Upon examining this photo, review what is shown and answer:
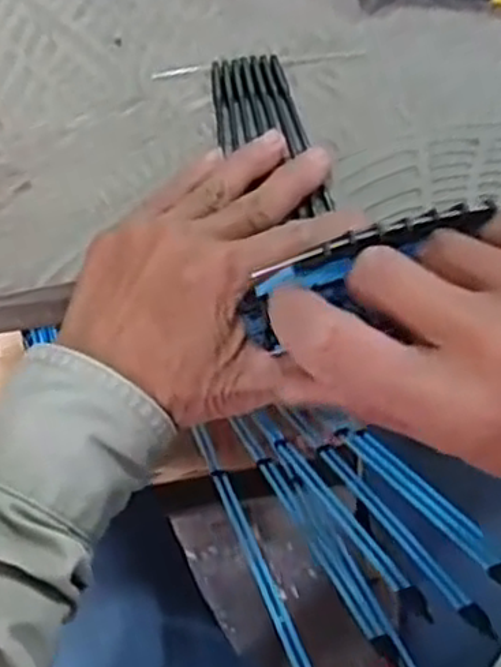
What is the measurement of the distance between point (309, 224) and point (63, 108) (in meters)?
0.13

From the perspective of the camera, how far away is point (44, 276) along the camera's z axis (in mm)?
380

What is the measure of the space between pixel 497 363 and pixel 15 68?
28.1 cm

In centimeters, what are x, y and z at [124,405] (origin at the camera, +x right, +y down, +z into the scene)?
(-4.5, 2.7, 32.0)

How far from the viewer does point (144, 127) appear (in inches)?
16.03

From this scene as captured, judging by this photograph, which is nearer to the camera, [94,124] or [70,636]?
[94,124]

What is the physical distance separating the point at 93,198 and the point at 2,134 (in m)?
0.05

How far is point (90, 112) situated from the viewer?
41.0 cm

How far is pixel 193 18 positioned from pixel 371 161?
0.11 meters

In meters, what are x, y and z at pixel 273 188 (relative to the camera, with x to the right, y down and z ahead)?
(0.009, -0.059, 0.376)

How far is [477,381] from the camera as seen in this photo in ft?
0.78

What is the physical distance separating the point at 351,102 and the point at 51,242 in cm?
14.8

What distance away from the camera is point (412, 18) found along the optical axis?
16.99 inches

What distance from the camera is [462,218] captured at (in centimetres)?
27.1

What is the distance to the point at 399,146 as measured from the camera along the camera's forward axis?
0.41 meters

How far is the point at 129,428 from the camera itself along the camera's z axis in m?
0.32

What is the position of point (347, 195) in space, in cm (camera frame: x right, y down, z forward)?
(4.2, -5.9, 39.7)

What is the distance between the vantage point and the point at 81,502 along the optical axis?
1.013 ft

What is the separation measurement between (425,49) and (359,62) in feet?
0.10
